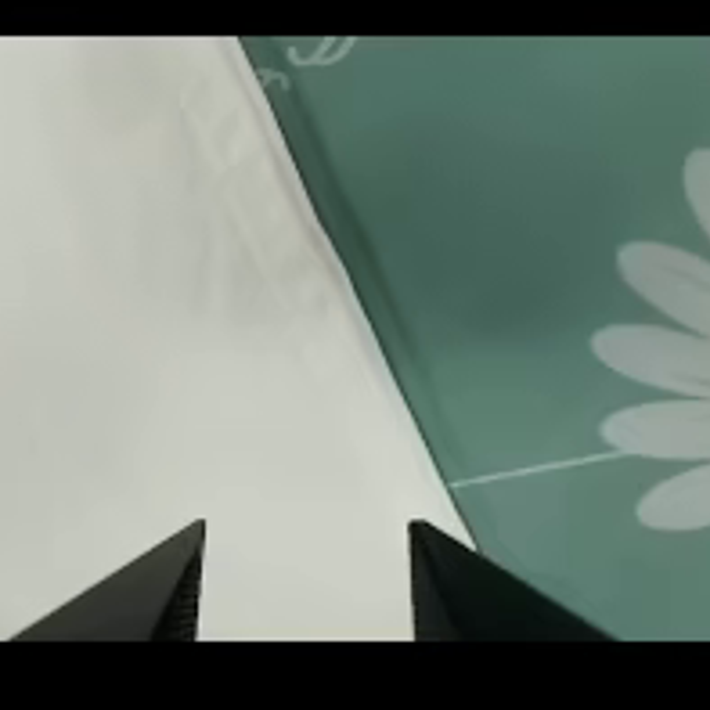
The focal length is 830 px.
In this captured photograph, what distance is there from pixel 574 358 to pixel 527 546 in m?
0.06

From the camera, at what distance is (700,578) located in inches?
8.28

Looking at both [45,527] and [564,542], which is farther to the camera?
[45,527]

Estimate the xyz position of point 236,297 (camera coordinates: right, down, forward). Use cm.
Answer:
(-3.7, -1.8, 25.4)

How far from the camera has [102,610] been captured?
13.6 centimetres

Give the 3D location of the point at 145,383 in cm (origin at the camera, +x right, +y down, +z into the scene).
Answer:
(-7.3, 1.0, 28.5)

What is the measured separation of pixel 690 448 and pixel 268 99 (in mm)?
141

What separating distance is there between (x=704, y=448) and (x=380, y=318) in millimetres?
88

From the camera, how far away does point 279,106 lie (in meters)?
0.23

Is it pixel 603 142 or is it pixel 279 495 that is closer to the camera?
pixel 603 142

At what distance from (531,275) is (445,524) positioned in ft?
0.26

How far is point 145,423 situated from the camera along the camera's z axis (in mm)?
291

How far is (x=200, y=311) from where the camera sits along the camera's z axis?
0.26 metres

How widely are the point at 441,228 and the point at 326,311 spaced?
43mm

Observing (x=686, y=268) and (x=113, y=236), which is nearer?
(x=686, y=268)

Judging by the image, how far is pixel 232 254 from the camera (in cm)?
24.9

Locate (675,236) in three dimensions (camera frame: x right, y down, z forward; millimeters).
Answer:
(70, -26, 189)

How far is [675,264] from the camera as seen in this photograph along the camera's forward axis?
191 millimetres

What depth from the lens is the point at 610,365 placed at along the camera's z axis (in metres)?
0.20

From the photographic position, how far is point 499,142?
202 mm

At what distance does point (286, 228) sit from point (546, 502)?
0.10 metres
